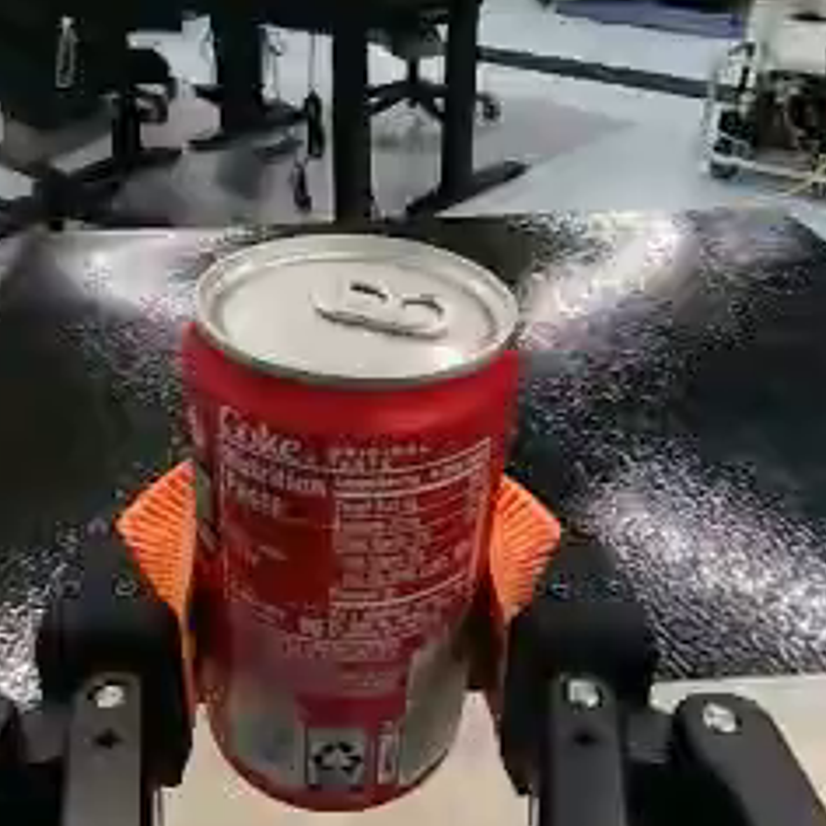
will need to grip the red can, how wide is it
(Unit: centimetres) 5.1cm
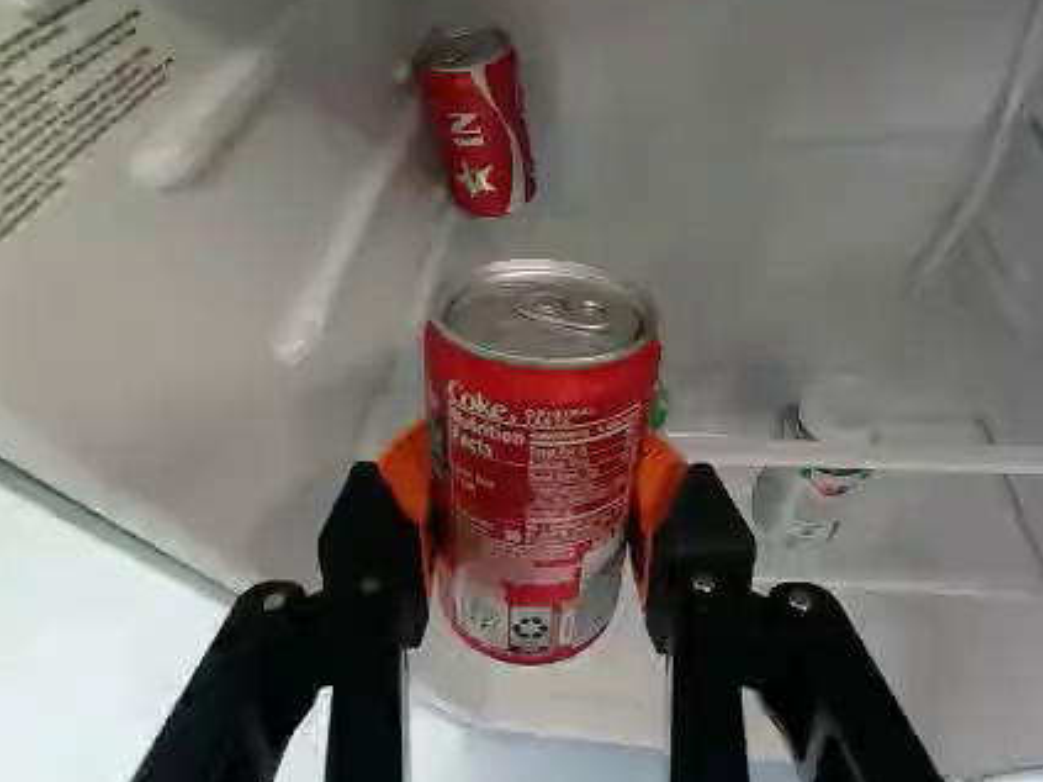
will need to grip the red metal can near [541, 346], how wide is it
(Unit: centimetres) 5.2cm
